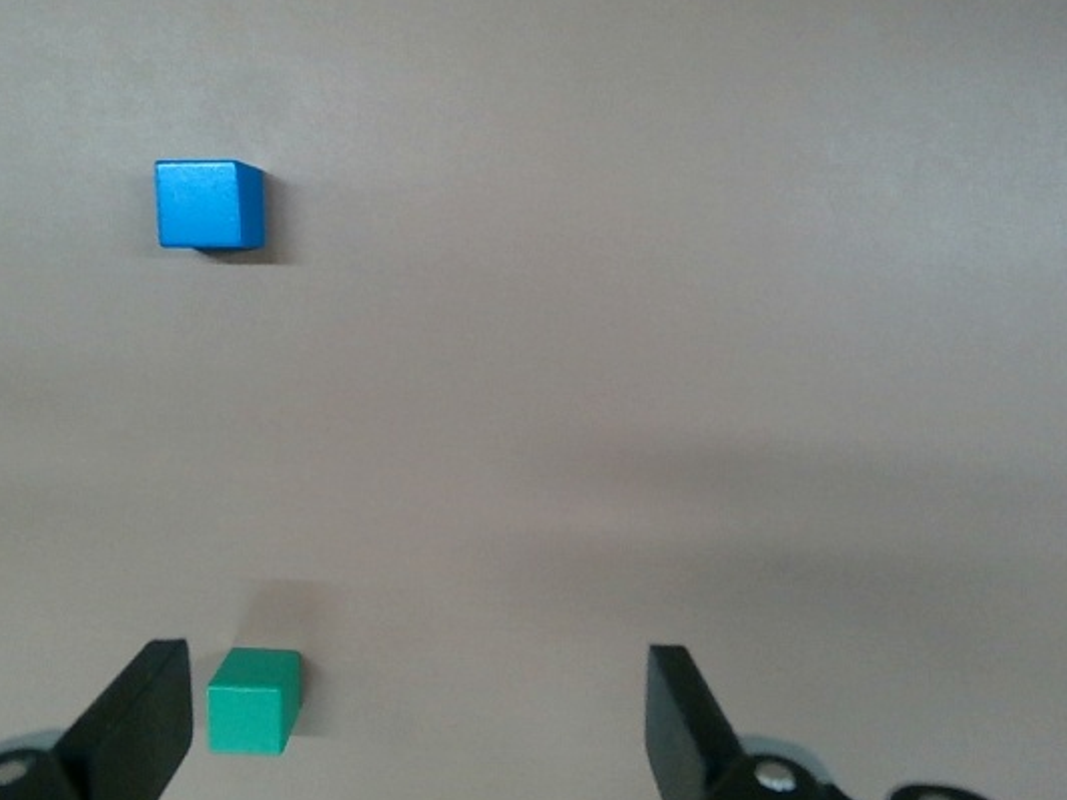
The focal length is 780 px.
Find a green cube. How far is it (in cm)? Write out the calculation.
Position in the image: (255, 698)
Endpoints: (254, 648), (254, 754)
Span in the image = 754 − 648 = 106 px
Real span ≈ 6.8 cm
Distance from the camera = focal length × real span / span in the image = 780 × 6.8 / 106 = 50.0 cm
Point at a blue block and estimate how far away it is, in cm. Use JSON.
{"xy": [207, 203], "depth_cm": 45.4}
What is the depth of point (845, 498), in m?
0.53
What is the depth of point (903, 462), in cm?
52.4
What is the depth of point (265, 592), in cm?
54.3
